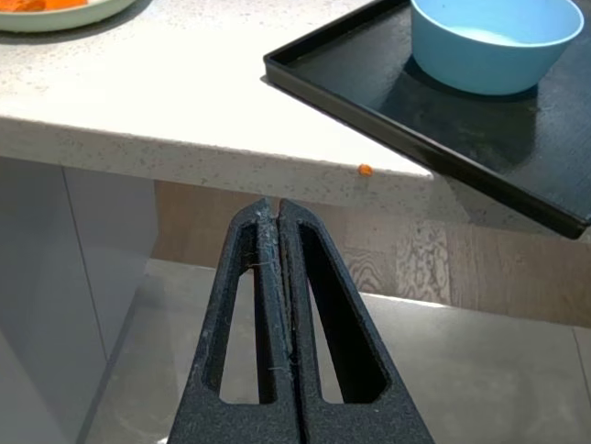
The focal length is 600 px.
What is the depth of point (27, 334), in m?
0.76
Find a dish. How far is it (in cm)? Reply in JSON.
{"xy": [494, 27], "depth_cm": 47.4}
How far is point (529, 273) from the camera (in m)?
1.41
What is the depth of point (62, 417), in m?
0.92
